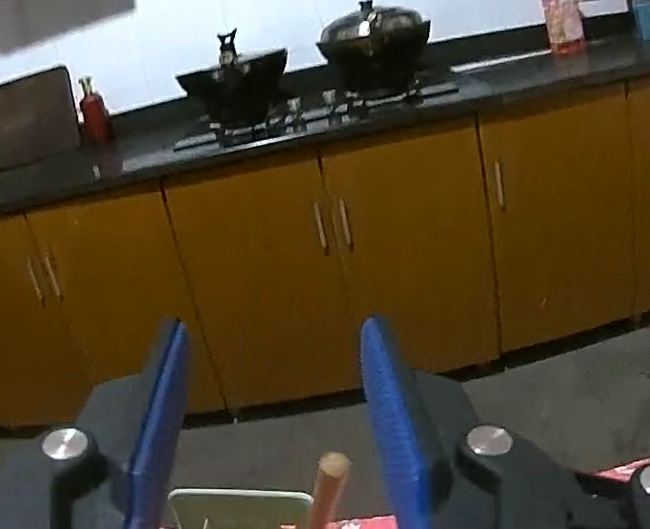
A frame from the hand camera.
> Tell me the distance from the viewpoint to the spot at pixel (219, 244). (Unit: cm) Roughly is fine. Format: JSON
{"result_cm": 139}
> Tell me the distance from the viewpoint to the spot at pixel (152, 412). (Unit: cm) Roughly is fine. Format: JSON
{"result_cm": 9}
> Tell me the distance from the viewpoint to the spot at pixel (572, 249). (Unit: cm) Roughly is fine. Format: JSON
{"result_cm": 143}
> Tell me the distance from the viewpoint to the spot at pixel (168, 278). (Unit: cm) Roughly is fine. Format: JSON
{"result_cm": 142}
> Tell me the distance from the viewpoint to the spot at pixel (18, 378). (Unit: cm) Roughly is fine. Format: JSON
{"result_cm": 154}
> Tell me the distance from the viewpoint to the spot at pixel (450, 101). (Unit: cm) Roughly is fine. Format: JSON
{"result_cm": 130}
